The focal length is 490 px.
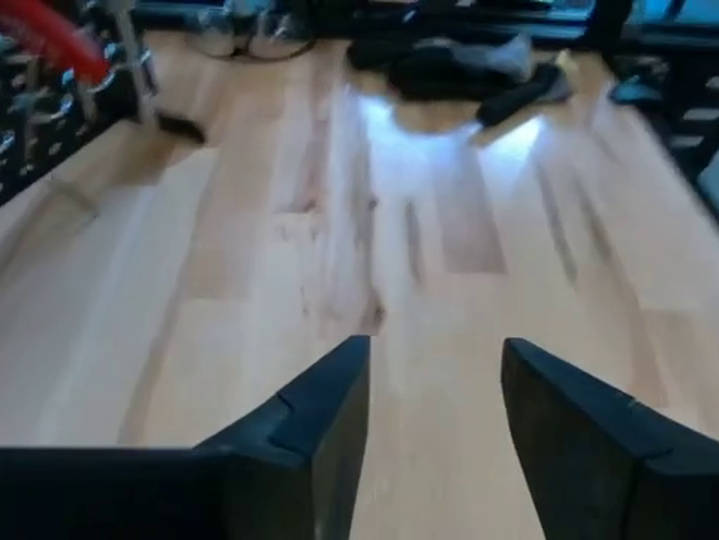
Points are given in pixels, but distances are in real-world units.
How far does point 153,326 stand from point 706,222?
1.394ft

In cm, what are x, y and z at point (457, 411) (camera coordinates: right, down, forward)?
(5.5, 7.9, 26.8)

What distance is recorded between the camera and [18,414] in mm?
259

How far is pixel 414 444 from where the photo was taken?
255 mm

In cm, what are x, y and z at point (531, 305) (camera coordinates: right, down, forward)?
(11.5, 2.4, 32.0)

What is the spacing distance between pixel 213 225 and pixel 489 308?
0.671ft

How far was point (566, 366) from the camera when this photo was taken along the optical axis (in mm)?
86

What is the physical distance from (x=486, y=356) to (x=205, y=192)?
0.24m

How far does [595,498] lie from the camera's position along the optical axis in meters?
0.06

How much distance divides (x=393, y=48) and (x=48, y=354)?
41.8 centimetres

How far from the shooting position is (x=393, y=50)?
50.7 centimetres

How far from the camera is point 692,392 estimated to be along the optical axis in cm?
28.1

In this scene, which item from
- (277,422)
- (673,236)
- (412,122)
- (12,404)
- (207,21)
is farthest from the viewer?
(207,21)

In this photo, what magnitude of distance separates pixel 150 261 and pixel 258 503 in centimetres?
31.8

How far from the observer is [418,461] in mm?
250

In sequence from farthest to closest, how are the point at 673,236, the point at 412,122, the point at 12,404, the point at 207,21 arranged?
the point at 207,21 → the point at 412,122 → the point at 673,236 → the point at 12,404

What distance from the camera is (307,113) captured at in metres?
0.46

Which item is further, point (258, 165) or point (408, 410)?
point (258, 165)

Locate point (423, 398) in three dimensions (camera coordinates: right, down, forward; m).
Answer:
(0.036, 0.073, 0.273)

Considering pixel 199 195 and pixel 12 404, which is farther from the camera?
pixel 199 195

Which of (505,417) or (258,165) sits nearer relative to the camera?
(505,417)

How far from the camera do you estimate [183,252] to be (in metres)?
0.34

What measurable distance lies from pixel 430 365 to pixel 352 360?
8.05 inches
